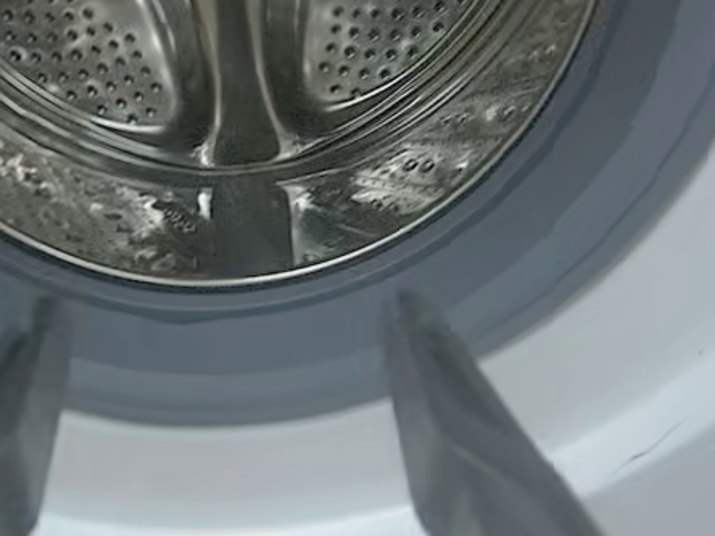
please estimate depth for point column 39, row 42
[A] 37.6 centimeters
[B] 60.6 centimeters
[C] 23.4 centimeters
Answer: B
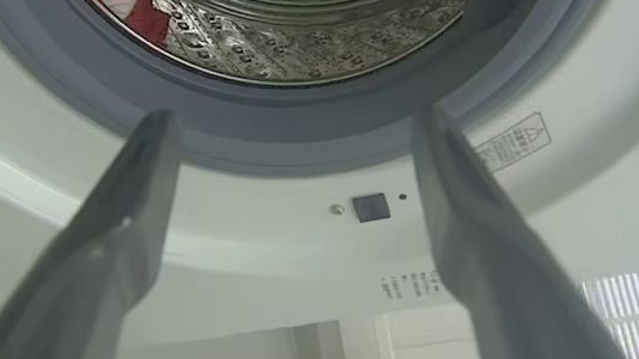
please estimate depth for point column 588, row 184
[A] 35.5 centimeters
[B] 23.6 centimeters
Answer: A
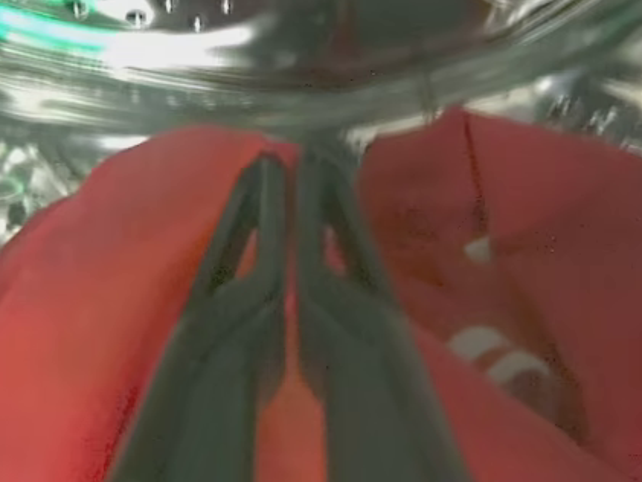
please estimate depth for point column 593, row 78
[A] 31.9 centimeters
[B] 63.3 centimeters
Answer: A
